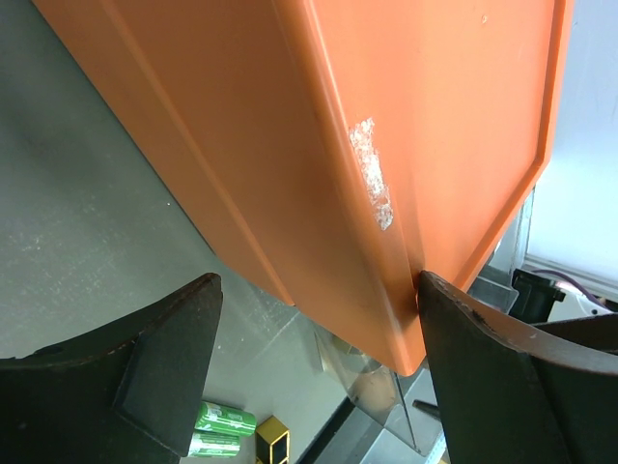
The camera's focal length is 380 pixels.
Query: How far off is the spot at (x=154, y=207) from whoever took this picture?
A: 13.4 centimeters
B: 20.9 centimeters
C: 8.5 centimeters
Result: B
Query: Depth order question: does the spot at (x=405, y=351) come after the spot at (x=37, y=334) going away from the camera?
A: Yes
B: No
Result: B
Query: From this vantage point, how far off is the spot at (x=228, y=438)?
A: 168.3 centimeters
B: 29.4 centimeters
C: 94.1 centimeters
D: 52.6 centimeters
Result: B
Query: Which one is more in the foreground, the spot at (x=466, y=84) or the spot at (x=335, y=23)?
A: the spot at (x=466, y=84)
B: the spot at (x=335, y=23)
Result: B
Query: I'd like the distance from the camera to the spot at (x=352, y=100).
A: 8.0 centimeters
B: 18.9 centimeters
C: 29.1 centimeters
D: 12.3 centimeters
Result: A
